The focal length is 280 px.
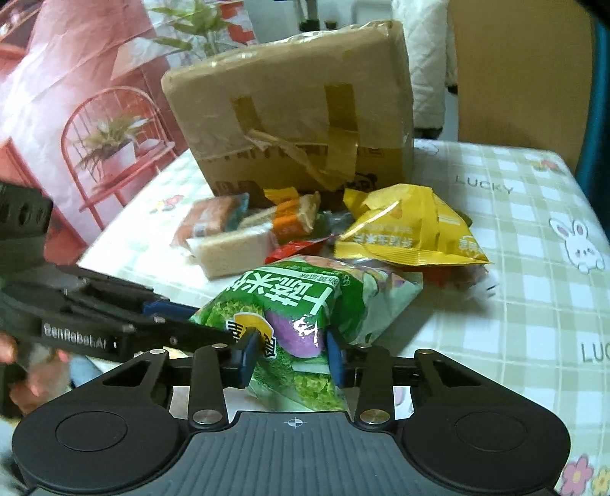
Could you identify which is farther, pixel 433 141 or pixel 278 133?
pixel 433 141

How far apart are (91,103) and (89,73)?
0.12m

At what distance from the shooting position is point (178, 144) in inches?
40.00

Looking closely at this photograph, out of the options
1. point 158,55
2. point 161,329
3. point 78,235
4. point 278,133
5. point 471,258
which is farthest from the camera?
point 78,235

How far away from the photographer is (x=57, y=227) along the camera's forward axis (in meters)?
0.82

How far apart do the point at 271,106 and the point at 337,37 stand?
10.9 centimetres

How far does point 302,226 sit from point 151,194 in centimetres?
46.4

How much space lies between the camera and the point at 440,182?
367 millimetres

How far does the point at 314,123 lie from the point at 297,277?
0.661 ft

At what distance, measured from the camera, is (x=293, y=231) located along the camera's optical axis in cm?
30.9

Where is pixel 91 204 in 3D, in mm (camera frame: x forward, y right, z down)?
(888, -799, -242)

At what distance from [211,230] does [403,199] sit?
0.23 meters

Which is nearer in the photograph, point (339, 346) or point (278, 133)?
point (339, 346)

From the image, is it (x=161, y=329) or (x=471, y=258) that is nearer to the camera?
(x=161, y=329)

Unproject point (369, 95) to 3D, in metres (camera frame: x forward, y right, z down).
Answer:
(0.231, 0.071, -0.164)

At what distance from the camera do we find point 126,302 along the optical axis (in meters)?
0.20

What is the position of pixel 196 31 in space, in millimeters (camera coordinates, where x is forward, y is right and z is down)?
(775, -386, -913)

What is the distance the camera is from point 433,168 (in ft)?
1.29

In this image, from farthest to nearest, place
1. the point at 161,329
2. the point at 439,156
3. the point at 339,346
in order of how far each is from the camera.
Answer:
the point at 439,156 → the point at 161,329 → the point at 339,346

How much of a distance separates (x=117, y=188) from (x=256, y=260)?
3.098 ft

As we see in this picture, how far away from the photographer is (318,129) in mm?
282

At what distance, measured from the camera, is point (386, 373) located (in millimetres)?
76

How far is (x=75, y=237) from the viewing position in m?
0.89
